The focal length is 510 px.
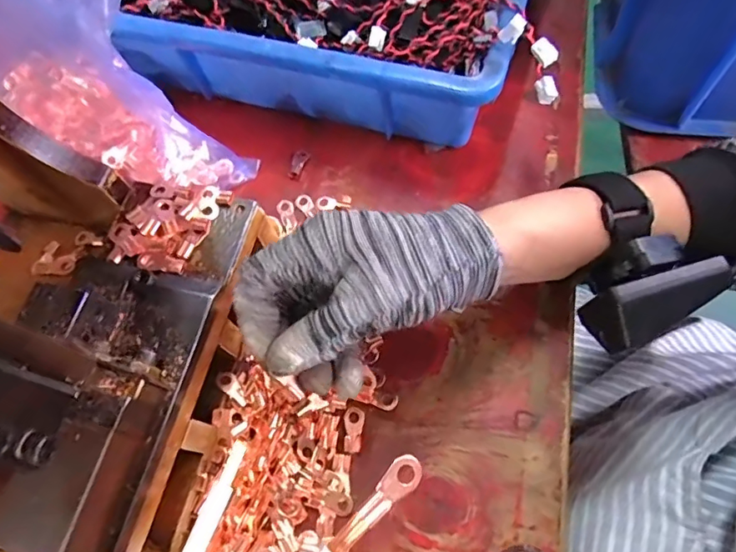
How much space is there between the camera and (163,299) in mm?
268

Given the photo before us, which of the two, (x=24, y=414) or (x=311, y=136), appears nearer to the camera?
(x=24, y=414)

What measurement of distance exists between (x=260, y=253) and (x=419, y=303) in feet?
0.260

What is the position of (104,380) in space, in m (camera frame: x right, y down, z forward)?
(-0.114, 0.045, 0.220)

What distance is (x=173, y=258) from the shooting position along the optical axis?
0.919ft

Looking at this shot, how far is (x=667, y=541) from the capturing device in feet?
1.000

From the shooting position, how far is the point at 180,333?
0.256 m

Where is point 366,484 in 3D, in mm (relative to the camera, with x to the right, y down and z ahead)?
(-1, 116, 284)

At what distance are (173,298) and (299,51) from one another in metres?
0.171

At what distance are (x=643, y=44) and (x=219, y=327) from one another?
35.6 cm

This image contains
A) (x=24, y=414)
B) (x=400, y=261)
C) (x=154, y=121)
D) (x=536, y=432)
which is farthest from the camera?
(x=154, y=121)

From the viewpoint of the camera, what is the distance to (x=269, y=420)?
297mm

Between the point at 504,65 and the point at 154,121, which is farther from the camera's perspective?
the point at 154,121

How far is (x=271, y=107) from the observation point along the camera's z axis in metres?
0.393

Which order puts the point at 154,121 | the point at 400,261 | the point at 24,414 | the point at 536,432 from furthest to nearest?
the point at 154,121 > the point at 536,432 > the point at 400,261 > the point at 24,414

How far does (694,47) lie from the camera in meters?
0.353

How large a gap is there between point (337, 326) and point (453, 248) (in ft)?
0.207

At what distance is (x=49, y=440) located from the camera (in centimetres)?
16.0

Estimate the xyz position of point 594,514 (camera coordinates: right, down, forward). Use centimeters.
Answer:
(15.0, 15.8, 33.8)

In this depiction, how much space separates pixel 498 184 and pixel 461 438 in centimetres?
17.3

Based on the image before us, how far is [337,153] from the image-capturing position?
37.8 centimetres

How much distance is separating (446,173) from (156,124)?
20.7 cm

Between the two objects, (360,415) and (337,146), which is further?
(337,146)
